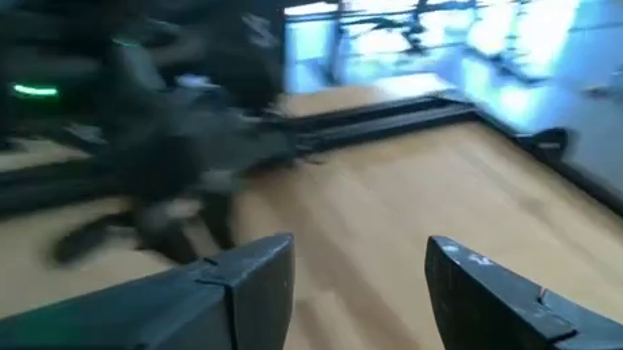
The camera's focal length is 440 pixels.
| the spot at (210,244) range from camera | 13.7 inches |
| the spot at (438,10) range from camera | 145.2 inches |
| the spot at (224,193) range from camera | 13.0 inches |
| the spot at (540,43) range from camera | 141.6 inches |
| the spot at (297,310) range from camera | 15.6 inches |
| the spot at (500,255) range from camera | 18.0 inches |
